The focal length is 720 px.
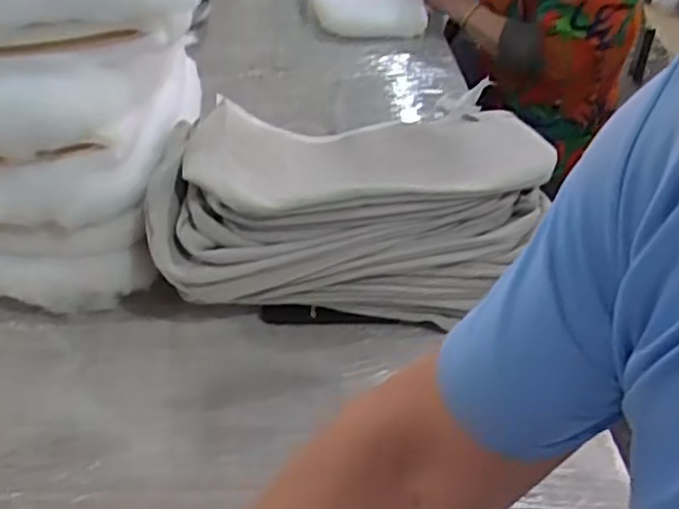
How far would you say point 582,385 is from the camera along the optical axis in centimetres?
33.8

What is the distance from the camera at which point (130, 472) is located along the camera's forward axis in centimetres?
70.0

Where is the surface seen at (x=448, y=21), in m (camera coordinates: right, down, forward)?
(0.212, -0.454, 1.401)

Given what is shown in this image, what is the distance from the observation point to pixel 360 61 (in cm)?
132.6

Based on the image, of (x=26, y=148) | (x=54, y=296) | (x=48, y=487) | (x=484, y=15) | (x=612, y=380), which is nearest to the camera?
(x=612, y=380)

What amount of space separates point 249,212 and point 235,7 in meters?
0.877

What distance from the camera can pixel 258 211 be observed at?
766 mm

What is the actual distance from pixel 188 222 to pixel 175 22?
0.691 feet

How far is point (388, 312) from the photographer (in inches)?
32.69

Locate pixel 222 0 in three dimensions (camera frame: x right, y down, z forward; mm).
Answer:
(-243, -526, 1493)

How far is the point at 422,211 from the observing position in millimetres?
803

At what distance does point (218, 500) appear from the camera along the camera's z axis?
67.9 centimetres

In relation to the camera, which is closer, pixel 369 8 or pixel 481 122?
pixel 481 122

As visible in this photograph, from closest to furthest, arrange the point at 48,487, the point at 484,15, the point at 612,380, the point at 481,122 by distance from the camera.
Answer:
1. the point at 612,380
2. the point at 48,487
3. the point at 481,122
4. the point at 484,15

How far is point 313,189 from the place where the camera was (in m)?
0.791

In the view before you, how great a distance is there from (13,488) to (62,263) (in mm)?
254

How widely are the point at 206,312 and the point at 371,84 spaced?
0.599 m

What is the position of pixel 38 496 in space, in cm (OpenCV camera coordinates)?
(-28.4, 22.8, 68.0)

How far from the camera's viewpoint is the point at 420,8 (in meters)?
1.417

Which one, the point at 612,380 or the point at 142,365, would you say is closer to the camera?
the point at 612,380

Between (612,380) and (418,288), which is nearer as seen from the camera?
(612,380)

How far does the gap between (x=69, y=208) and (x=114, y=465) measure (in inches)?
11.23

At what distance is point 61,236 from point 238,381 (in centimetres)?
25.6
